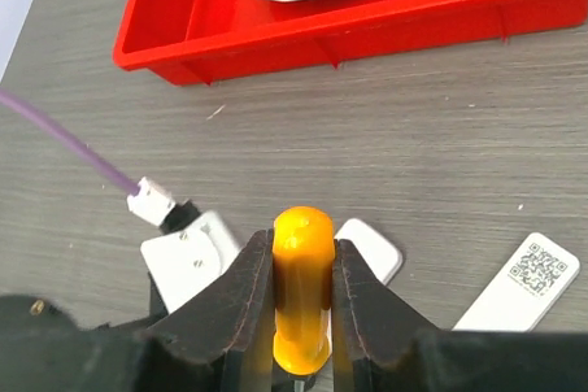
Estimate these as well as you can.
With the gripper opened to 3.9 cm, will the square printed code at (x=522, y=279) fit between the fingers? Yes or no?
yes
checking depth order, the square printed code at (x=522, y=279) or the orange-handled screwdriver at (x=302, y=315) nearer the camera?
the orange-handled screwdriver
